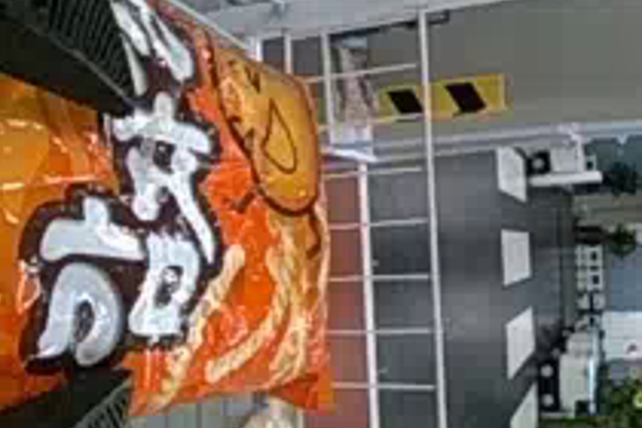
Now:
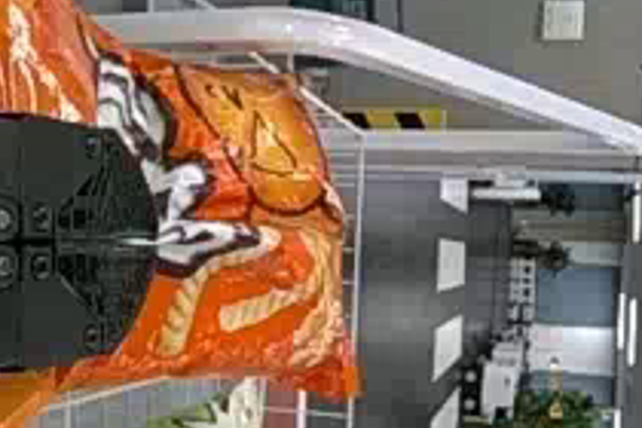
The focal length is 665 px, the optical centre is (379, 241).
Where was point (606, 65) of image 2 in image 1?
out of view
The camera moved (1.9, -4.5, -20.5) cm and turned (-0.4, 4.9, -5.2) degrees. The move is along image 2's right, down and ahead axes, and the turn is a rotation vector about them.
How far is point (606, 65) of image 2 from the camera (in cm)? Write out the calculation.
In image 1: out of view, so can't triangulate
Depth by eye ≈ 200.1 cm
